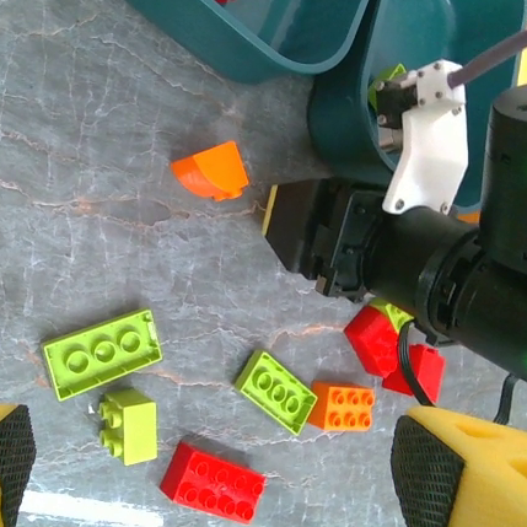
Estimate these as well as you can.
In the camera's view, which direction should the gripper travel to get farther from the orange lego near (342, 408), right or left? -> Left.
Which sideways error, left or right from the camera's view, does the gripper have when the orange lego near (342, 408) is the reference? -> Left.
